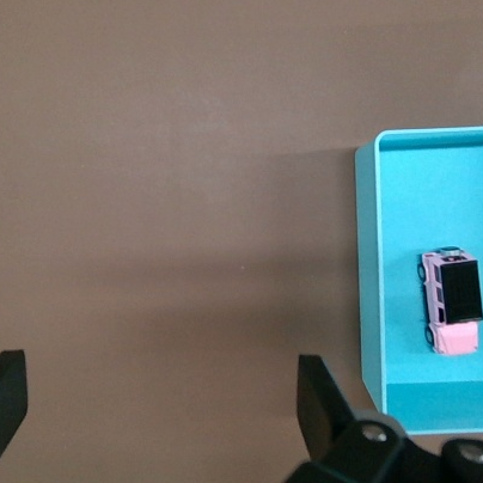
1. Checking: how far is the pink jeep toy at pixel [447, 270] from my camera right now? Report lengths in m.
Around 0.518 m
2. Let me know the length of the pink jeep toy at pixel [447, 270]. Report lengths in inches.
Around 4.9 in
